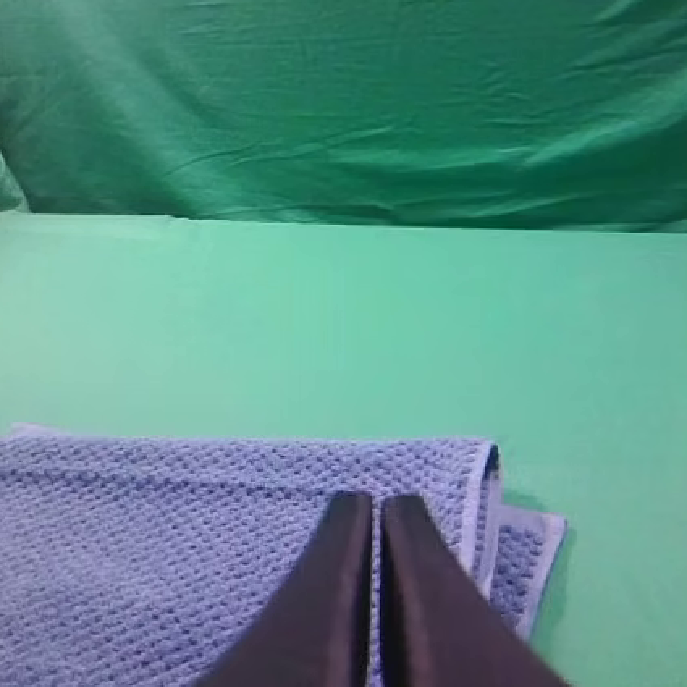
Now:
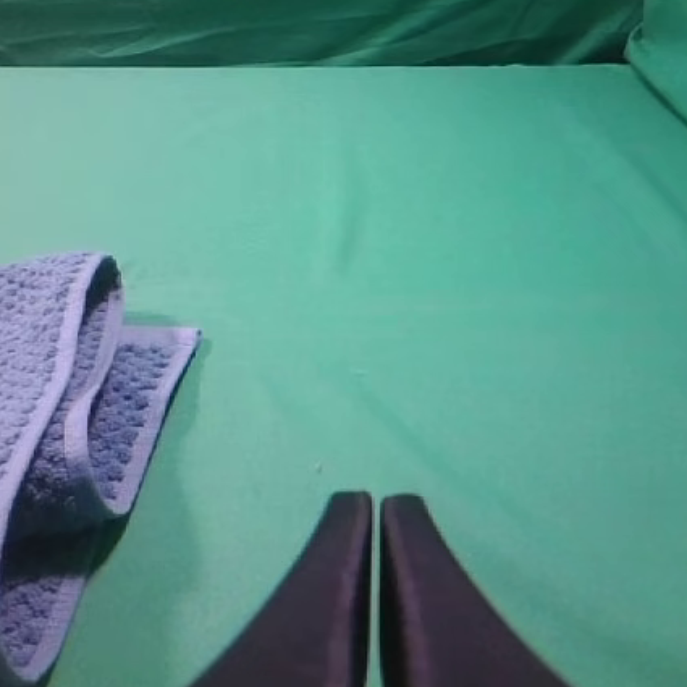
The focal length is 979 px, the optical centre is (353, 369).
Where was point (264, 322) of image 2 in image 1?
[626, 518]
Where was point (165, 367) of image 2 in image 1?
[539, 556]
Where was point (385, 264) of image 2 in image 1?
out of view
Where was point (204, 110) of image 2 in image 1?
[569, 288]
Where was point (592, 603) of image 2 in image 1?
out of view
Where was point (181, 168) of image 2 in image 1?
[549, 349]
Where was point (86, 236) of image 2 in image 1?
[467, 414]
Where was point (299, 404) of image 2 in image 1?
[660, 609]
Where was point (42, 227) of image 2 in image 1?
[431, 402]
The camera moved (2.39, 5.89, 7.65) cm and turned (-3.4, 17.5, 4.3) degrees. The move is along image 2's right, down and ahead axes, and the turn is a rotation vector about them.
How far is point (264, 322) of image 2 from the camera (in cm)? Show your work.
In image 1: (626, 518)
Lens distortion: small
Without the rotation = (626, 518) rotated by (3.4, -17.5, -4.3) degrees = (327, 445)
Disparity in y = 445 - 322 = 123 px
Pixels from centre = 445 - 369 = 76 px
Depth = (focal length · move down - pixels from centre · move ahead) / disparity = (979 · 5.89 - 76 · 7.65) / 123 = (5766.31 - 581.4) / 123 = 5184.91 / 123 = 42.2 cm
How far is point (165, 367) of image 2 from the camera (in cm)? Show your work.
In image 1: (539, 556)
Lens distortion: small
Without the rotation = (539, 556) rotated by (3.4, -17.5, -4.3) degrees = (248, 491)
Disparity in y = 491 - 367 = 124 px
Pixels from centre = 491 - 369 = 122 px
Depth = (focal length · move down - pixels from centre · move ahead) / disparity = (979 · 5.89 - 122 · 7.65) / 124 = (5766.31 - 933.3) / 124 = 4833.01 / 124 = 39.0 cm
